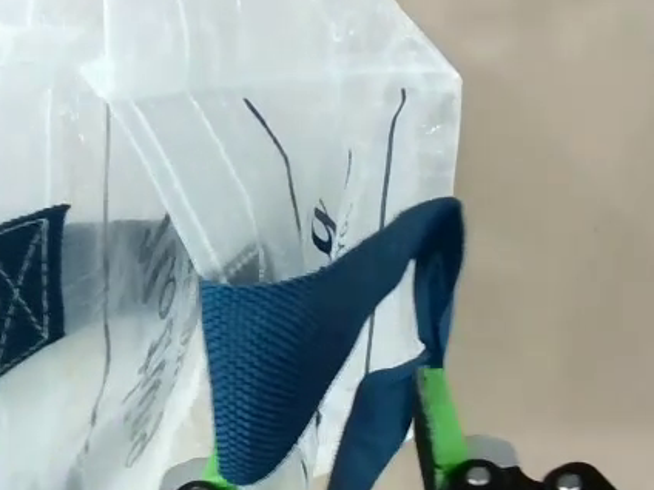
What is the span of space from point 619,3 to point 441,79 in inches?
4.50

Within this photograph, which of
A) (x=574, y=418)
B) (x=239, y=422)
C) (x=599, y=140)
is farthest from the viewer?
(x=574, y=418)

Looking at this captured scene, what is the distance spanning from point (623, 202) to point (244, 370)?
27.5cm

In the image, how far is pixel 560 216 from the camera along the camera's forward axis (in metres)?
0.306

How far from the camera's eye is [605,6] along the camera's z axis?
0.264 meters

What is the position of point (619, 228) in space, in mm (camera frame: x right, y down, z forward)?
(171, -11, 295)

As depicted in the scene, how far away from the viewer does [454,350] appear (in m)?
0.353

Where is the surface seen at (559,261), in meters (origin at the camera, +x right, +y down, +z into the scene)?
(0.139, 0.009, 0.314)

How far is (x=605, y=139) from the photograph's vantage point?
0.285m

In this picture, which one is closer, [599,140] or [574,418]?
[599,140]

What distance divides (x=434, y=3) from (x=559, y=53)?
76 millimetres

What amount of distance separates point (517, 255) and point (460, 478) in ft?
0.800

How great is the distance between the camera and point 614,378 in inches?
12.44

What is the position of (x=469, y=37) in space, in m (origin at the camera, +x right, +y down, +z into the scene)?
(0.083, -0.118, 0.298)

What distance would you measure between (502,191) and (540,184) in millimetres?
24

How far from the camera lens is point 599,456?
33.2 centimetres

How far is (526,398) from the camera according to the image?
0.342 m

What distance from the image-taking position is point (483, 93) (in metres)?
0.304

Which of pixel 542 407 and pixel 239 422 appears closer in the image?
pixel 239 422

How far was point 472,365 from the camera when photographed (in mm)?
351

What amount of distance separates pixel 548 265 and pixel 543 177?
0.172 feet

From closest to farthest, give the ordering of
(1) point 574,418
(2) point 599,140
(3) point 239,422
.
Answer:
(3) point 239,422 → (2) point 599,140 → (1) point 574,418

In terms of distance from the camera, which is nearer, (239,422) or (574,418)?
(239,422)
